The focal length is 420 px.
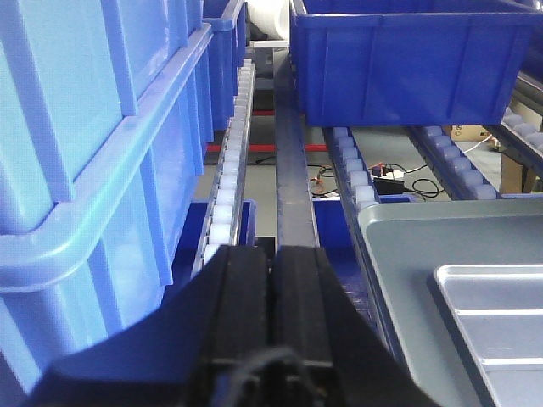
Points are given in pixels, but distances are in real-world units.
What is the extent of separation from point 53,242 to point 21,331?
0.061 m

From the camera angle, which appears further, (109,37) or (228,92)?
(228,92)

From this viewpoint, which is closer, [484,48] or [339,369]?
[339,369]

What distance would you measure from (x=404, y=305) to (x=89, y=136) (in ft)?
0.884

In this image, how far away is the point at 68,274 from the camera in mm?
175

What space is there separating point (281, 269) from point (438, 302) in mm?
287

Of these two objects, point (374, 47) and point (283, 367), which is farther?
point (374, 47)

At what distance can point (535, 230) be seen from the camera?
431mm

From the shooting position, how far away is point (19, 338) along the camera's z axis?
0.199m

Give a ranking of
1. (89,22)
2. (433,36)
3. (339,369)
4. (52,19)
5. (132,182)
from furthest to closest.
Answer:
(433,36)
(132,182)
(89,22)
(52,19)
(339,369)

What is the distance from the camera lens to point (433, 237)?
1.381ft

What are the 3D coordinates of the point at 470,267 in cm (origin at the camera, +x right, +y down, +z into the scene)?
(18.4, 7.4, 37.1)

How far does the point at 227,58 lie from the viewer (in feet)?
2.161

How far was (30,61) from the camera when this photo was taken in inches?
6.38

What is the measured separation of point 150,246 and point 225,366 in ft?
0.889

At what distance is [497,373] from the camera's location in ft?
0.960

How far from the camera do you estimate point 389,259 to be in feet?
1.292

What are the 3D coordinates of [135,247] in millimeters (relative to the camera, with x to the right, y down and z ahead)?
(-87, 44, 290)

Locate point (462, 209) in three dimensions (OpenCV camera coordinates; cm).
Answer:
(22.0, 2.8, 46.1)

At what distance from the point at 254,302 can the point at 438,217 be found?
16.03 inches

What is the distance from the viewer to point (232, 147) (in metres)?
0.639

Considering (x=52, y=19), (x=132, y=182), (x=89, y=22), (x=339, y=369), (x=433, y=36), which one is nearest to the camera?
(x=339, y=369)
